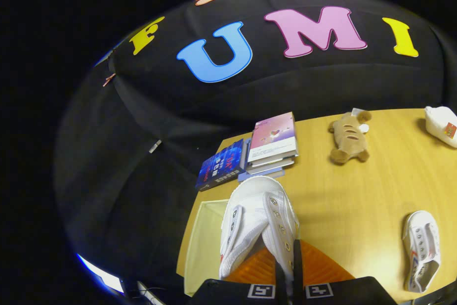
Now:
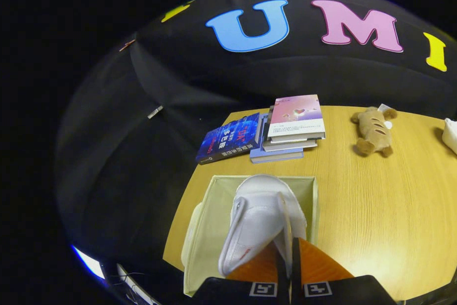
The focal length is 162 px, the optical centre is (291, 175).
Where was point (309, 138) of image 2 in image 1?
[284, 157]
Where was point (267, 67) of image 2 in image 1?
[242, 94]
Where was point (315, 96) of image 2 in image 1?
[290, 114]
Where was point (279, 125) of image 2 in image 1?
[257, 149]
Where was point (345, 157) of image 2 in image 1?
[323, 169]
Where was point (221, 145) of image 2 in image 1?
[214, 173]
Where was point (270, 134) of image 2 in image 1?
[250, 159]
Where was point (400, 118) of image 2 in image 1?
[379, 117]
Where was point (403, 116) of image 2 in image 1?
[382, 114]
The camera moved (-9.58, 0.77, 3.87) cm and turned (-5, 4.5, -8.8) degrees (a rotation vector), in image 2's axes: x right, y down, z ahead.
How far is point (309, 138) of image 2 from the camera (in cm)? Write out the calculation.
Match in image 1: (284, 157)
Lens distortion: too large to triangulate
Estimated depth ≈ 43.6 cm
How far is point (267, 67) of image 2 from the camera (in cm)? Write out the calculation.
Match in image 1: (242, 94)
Lens distortion: too large to triangulate
Estimated depth ≈ 53.8 cm
